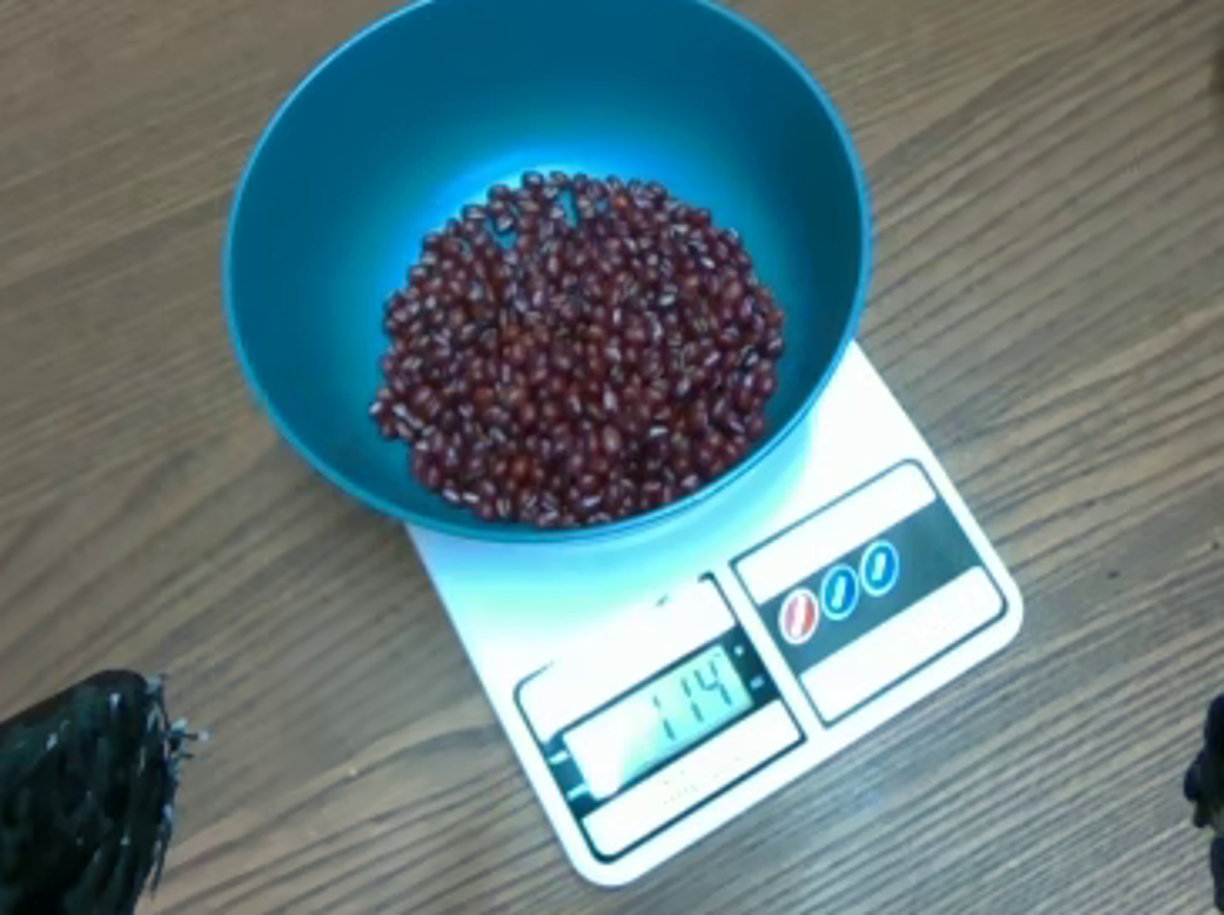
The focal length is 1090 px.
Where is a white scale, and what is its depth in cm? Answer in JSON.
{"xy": [883, 588], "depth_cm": 32.8}
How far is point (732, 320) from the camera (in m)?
0.330
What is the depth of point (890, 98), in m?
0.423
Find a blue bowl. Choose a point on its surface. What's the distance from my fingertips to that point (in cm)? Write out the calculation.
Where the fingertips would meet: pixel (690, 735), depth ≈ 9.5 cm
Blue bowl: pixel (548, 249), depth ≈ 34.4 cm
Forward = object depth - fingertip depth = 34.4 - 9.5 = 24.9 cm
Right of the fingertips ≈ -4.7 cm
Down from the fingertips ≈ -6.5 cm
Total distance = √(forward² + right² + down²) = √(24.9² + (-4.7)² + (-6.5)²) = 26.2 cm
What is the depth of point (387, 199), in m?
0.336
